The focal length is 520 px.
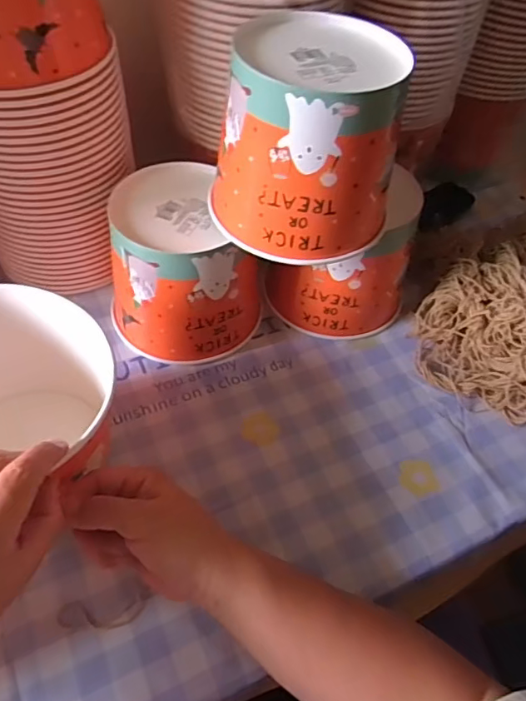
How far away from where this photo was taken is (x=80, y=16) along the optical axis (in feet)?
1.340

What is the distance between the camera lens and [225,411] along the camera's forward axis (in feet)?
1.658

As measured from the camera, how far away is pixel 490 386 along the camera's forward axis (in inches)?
20.72

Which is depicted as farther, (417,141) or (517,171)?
(517,171)

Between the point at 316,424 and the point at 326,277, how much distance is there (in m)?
0.143

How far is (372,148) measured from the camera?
1.242ft

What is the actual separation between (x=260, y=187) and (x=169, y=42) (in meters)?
0.203

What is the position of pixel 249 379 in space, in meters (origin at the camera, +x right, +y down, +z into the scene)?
(-0.014, 0.029, 0.530)

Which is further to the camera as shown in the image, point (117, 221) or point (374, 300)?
point (374, 300)

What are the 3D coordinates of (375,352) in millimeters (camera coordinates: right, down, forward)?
(122, 2, 565)

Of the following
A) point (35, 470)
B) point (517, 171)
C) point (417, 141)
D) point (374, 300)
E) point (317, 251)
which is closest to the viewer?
point (35, 470)

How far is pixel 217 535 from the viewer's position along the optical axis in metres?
0.345

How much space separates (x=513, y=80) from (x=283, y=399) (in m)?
0.498

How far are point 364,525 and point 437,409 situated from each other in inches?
5.86

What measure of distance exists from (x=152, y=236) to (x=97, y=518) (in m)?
0.241

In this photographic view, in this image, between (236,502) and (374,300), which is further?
(374,300)

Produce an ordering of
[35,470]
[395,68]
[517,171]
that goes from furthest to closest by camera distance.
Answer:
1. [517,171]
2. [395,68]
3. [35,470]

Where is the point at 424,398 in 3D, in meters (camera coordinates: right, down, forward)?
(0.165, 0.049, 0.534)

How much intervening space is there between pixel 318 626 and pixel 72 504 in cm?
17.7

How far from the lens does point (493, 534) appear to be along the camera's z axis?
451 millimetres

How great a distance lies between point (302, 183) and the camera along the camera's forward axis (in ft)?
1.268

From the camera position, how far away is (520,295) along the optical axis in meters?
0.542

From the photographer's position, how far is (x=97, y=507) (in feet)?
1.097
